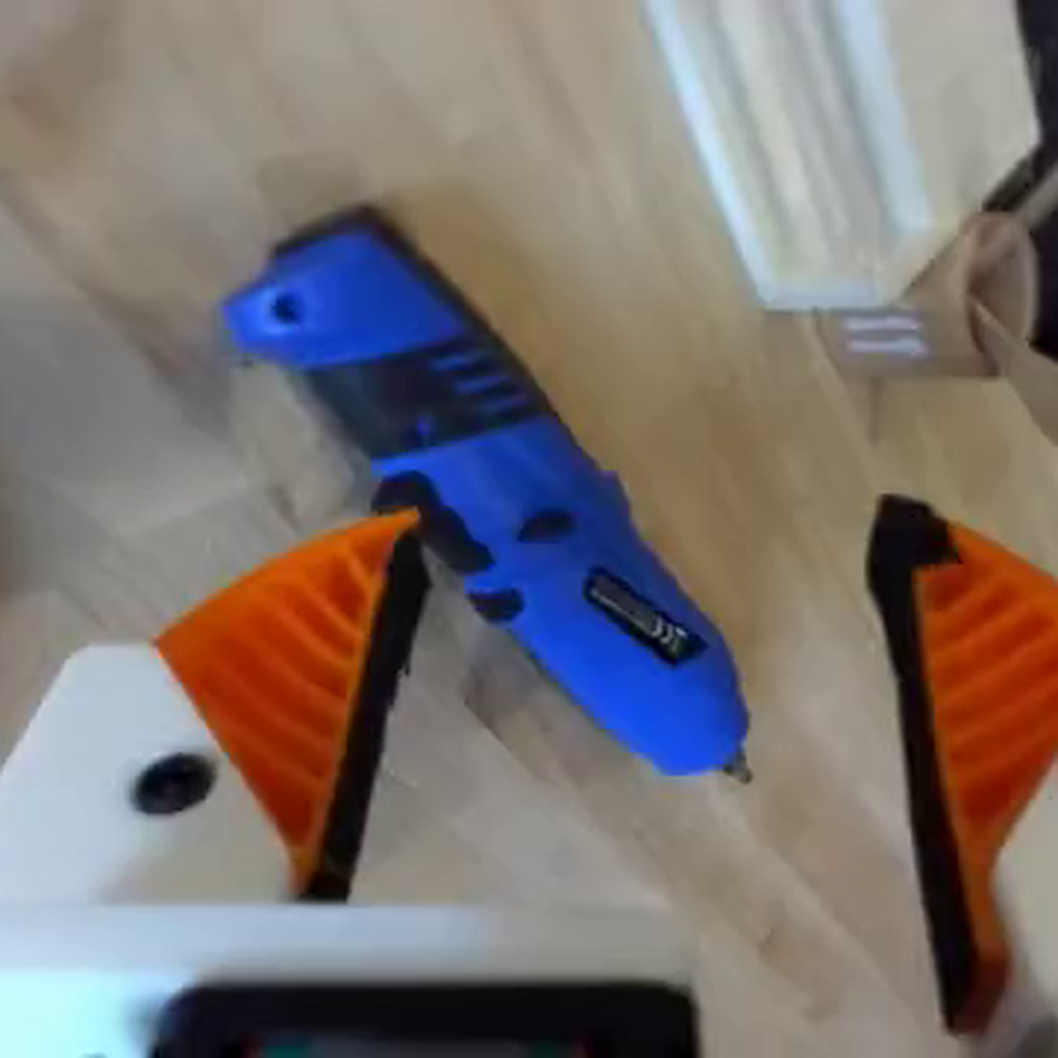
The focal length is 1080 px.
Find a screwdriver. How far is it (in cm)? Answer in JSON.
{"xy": [495, 489], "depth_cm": 26.6}
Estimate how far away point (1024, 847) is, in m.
0.11
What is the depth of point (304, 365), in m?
0.25
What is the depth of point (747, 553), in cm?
39.5
